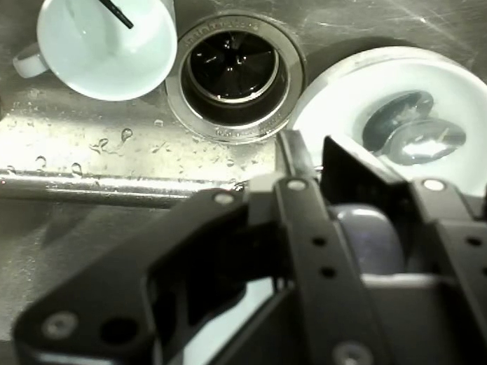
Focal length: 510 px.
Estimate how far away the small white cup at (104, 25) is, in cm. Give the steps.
Real span ≈ 8.6 cm
Endpoints: (42, 7), (176, 47)
Span in the image = √((176 - 42)² + (47 - 7)²) = 140 px
Distance = focal length × real span / span in the image = 510 × 8.6 / 140 = 31.3 cm
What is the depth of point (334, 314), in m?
0.078
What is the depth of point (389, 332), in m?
0.084
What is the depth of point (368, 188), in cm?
13.6
